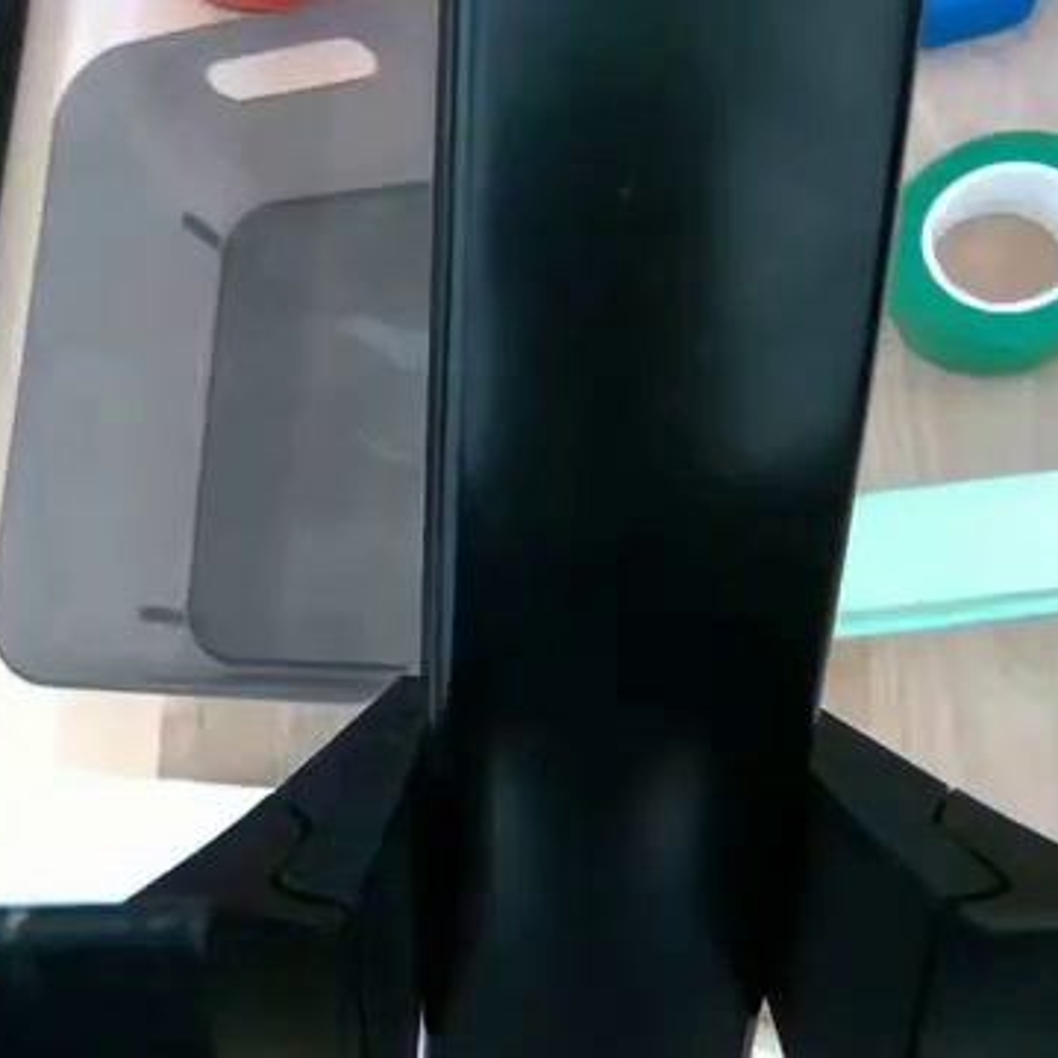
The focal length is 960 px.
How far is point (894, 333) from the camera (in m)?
0.281
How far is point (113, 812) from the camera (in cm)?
24.5
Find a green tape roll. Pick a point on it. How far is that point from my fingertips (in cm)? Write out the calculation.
Where the fingertips would meet: at (571, 705), depth: about 11.0 cm
Green tape roll: at (1041, 177), depth: about 25.1 cm
Ahead = object depth - fingertip depth = 25.1 - 11.0 = 14.1 cm
Right of the fingertips: about 13.9 cm
Down from the fingertips: about -11.5 cm
Total distance = sqrt(ahead^2 + right^2 + down^2) = sqrt(14.1^2 + 13.9^2 + (-11.5)^2) = 22.9 cm
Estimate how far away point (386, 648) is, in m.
0.316
